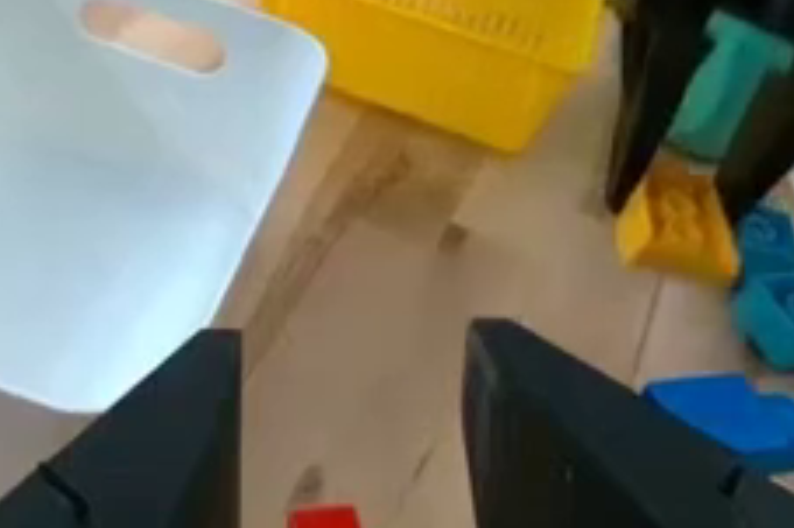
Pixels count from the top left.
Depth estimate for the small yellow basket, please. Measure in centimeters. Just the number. 49.4
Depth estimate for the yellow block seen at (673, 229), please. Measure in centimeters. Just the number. 39.0
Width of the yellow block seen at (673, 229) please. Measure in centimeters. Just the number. 3.6
